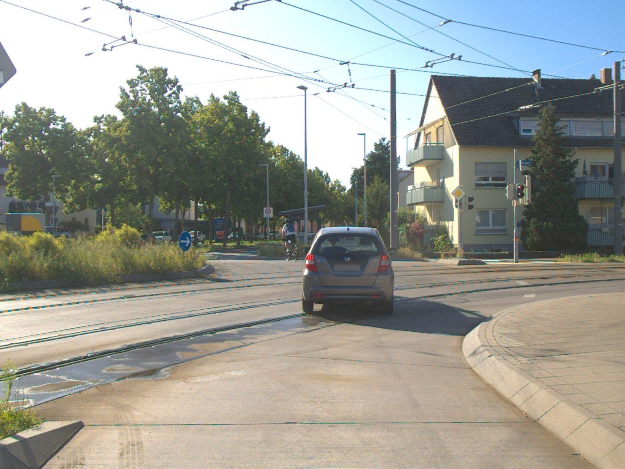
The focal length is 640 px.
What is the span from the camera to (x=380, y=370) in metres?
7.06

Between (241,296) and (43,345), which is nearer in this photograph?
(43,345)

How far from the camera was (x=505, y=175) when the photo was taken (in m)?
40.1

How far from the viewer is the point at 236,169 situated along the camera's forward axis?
5956 cm

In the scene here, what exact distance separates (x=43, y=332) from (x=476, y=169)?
3392 centimetres

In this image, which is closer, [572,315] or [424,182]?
[572,315]

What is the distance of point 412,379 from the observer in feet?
21.7

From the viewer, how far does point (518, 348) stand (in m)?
7.35

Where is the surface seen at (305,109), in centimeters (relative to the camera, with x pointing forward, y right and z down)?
(3412, -36, -636)

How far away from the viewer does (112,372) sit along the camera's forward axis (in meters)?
6.88

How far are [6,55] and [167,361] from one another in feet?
12.6

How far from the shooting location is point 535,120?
40.4 m

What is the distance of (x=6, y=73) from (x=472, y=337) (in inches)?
250

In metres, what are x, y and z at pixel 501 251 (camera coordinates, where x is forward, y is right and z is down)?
(40.03, 11.96, 1.04)

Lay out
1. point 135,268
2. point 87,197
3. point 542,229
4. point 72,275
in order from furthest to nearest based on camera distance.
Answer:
point 87,197 → point 542,229 → point 135,268 → point 72,275

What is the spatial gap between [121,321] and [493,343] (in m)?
6.13

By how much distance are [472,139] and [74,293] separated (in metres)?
30.0

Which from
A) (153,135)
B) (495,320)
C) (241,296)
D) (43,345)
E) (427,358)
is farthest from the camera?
(153,135)

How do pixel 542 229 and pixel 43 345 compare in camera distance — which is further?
pixel 542 229

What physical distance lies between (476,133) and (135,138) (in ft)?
77.4

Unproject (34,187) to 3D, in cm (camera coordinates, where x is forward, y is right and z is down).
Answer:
(4967, -2142, -345)

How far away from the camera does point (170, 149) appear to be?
48282 mm

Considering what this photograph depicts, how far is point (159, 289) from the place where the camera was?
51.7ft
